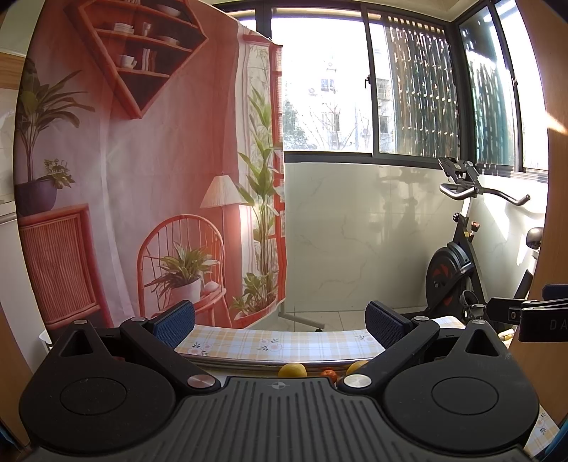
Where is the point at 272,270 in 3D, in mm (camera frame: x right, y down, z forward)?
(-32, 163, 1422)

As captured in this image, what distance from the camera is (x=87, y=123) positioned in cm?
52.9

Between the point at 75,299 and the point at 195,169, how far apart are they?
23.64 inches

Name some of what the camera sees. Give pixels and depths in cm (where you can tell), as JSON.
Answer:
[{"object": "small orange tangerine", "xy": [329, 373]}, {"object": "yellow-and-white checked floral cloth", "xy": [284, 343], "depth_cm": 69.5}, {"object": "round yellow lemon", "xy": [292, 370], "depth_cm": 51.8}]

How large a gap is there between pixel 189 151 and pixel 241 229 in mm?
434

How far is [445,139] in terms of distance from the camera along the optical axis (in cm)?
161.7

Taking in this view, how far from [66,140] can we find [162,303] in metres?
0.613

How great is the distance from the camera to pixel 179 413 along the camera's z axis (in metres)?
0.048

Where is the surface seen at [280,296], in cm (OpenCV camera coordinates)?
(1.1, 32.9, 153.1)

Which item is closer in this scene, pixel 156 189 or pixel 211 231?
pixel 156 189

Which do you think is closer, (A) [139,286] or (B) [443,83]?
(A) [139,286]

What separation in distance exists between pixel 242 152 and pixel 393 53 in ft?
4.858

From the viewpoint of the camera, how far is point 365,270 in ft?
5.551

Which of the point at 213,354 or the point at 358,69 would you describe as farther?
the point at 358,69

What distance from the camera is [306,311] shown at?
1750mm

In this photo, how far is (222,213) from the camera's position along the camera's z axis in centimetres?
105.6

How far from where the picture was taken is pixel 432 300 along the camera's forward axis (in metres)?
1.440

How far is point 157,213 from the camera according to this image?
796 mm
